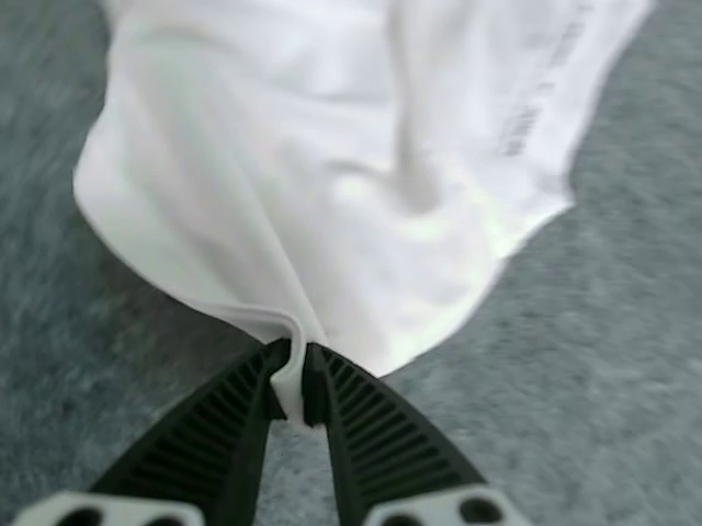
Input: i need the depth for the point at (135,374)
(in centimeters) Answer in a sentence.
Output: From where the picture was taken, the point at (135,374) is about 13.9 centimeters away.
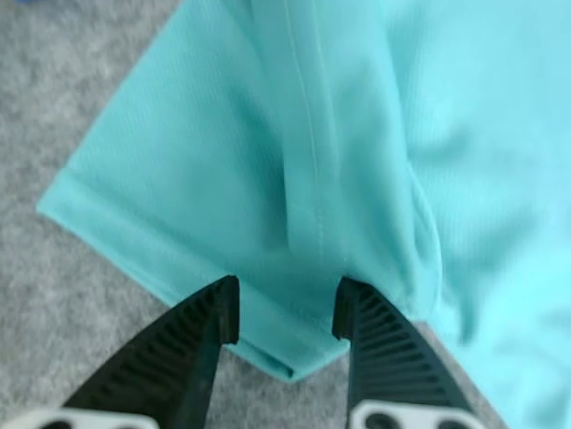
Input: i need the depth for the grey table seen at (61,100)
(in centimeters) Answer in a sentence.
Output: From where the picture was taken, the grey table seen at (61,100) is about 17.7 centimeters away.
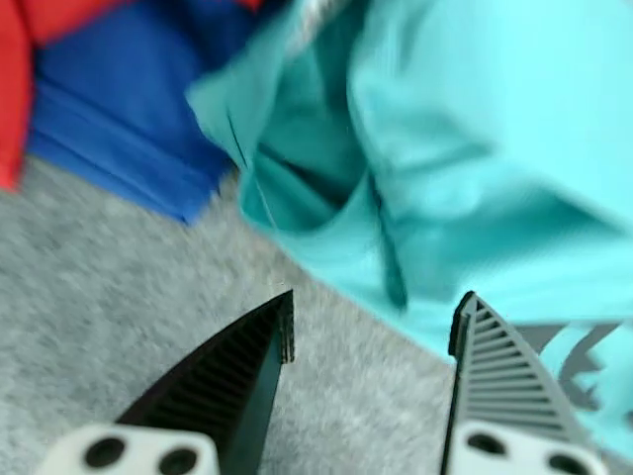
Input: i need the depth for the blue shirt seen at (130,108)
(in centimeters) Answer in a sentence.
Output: From where the picture was taken, the blue shirt seen at (130,108) is about 15.9 centimeters away.
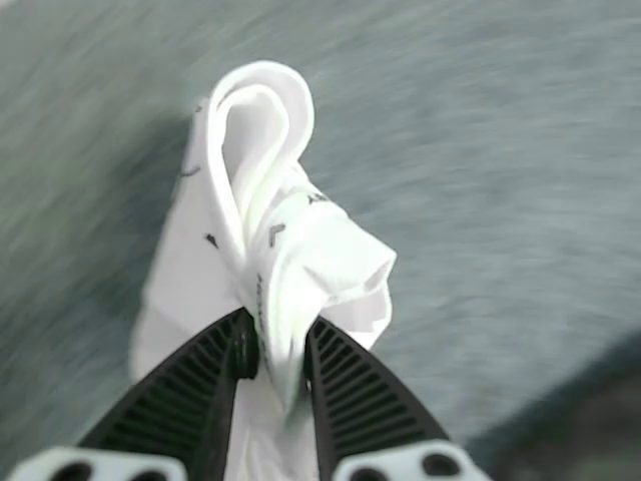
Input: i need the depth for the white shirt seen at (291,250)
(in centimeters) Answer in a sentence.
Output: From where the picture was taken, the white shirt seen at (291,250) is about 13.0 centimeters away.
